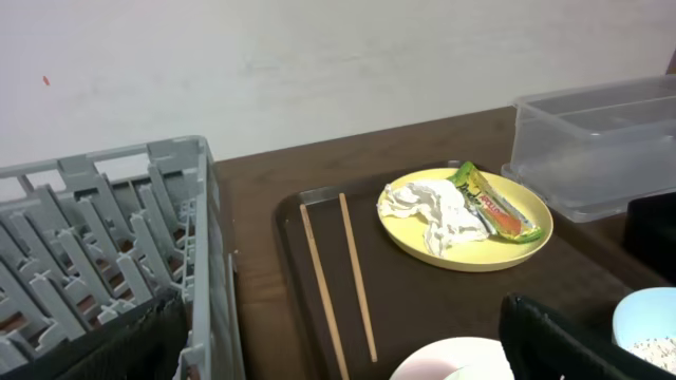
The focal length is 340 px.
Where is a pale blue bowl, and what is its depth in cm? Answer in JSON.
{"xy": [644, 317], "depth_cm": 23.4}
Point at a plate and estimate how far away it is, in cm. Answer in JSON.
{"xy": [489, 254], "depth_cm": 34.1}
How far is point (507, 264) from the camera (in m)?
0.318
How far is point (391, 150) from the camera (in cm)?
57.7
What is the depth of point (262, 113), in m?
0.579
